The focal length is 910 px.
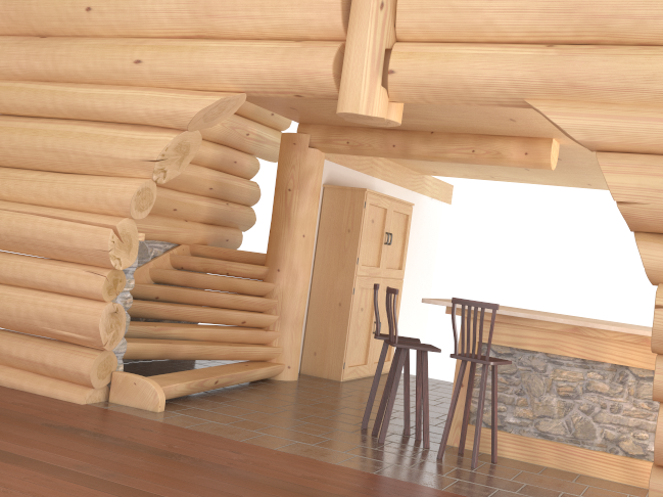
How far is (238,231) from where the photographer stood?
1207cm

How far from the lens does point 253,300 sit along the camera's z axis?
10.5m

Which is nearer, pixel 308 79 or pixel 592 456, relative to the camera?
pixel 308 79

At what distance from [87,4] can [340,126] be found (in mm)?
3567

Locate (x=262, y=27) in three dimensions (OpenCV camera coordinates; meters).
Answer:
(-0.56, -1.78, 7.24)

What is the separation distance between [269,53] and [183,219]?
13.6 feet

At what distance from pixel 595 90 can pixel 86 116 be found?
14.2 ft

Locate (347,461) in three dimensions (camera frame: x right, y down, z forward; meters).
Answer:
(0.12, 1.61, 6.87)

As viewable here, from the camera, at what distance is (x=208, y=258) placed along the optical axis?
11154 mm

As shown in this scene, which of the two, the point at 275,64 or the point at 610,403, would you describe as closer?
the point at 275,64

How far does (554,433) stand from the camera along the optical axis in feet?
25.5

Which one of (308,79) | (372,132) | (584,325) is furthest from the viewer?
(372,132)

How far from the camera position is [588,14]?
618cm

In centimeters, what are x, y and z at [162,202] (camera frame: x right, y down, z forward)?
(-194, -52, 1034)

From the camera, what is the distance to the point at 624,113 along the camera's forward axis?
607 centimetres

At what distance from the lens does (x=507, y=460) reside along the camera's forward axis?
7.75 metres

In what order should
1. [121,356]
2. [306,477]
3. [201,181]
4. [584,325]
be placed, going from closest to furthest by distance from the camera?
[306,477], [584,325], [121,356], [201,181]

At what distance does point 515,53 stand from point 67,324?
4306mm

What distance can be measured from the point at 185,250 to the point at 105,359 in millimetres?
3412

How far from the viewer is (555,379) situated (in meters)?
7.80

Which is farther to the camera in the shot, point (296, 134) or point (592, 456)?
point (296, 134)

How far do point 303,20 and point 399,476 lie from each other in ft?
11.6

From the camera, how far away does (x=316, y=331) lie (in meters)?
11.4
